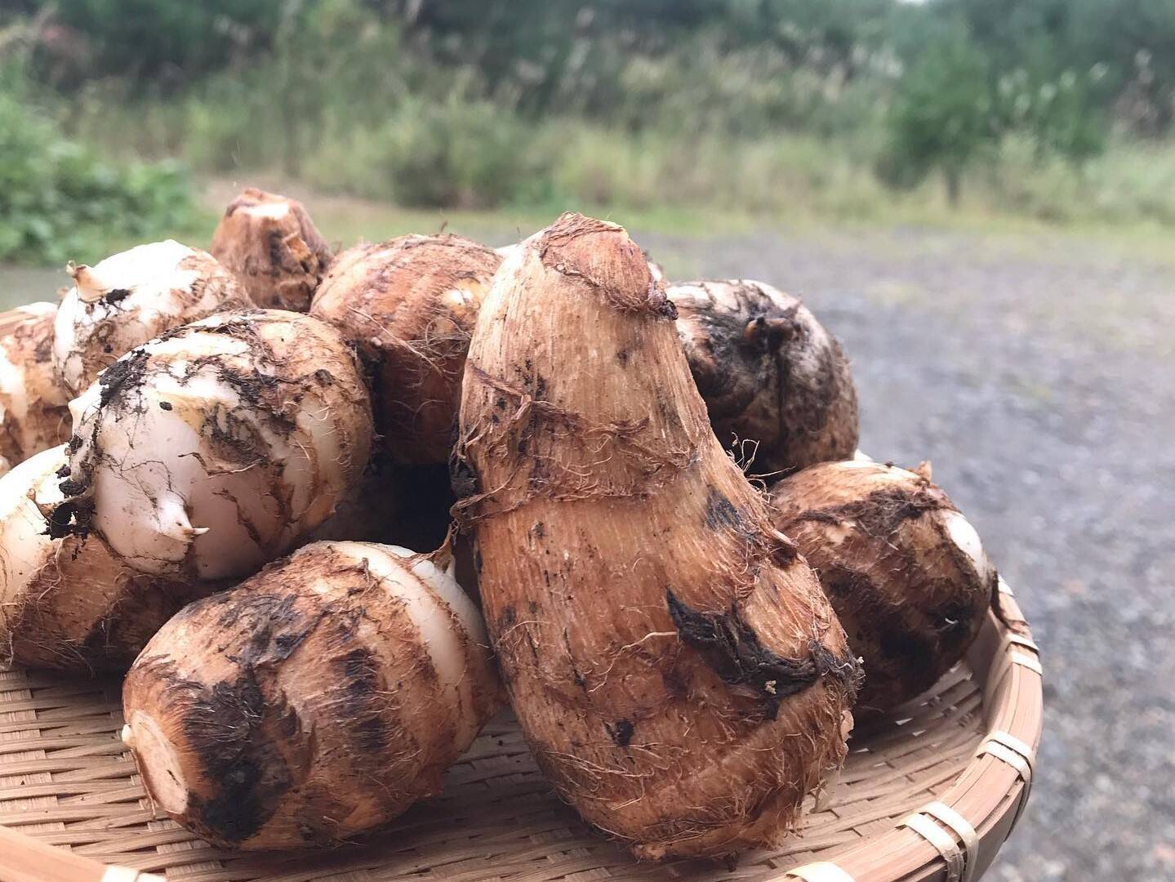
1. In the real world, how wide is the muddy taro root located at [309, 697]? Answer in a sentence.
A grasp on the muddy taro root located at [309, 697] requires a jaw opening of about 2.0 inches.
2. What width must the gripper clear to close on the white taro corm located at [219, 444]? Tell me briefly.
The white taro corm located at [219, 444] measures 1.9 inches across.
3. Let's figure out how wide the taro root with dirt located at [636, 566] is. Answer in a sentence.
The span of the taro root with dirt located at [636, 566] from edge to edge is 2.2 inches.
4. How big is the taro root with dirt located at [636, 566] along its longest side? Answer in a sentence.
The span of the taro root with dirt located at [636, 566] along its longest direction is 4.7 inches.
5. What is the depth value of the muddy taro root located at [309, 697]? Answer in a sentence.
Measured from the camera, the muddy taro root located at [309, 697] is 11.4 inches away.
